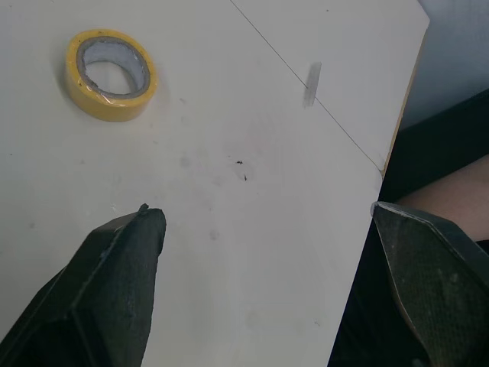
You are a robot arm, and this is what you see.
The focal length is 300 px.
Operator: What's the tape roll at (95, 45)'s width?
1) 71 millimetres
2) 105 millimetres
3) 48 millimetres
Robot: 3
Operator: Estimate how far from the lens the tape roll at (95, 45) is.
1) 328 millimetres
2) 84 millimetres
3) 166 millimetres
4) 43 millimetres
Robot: 3
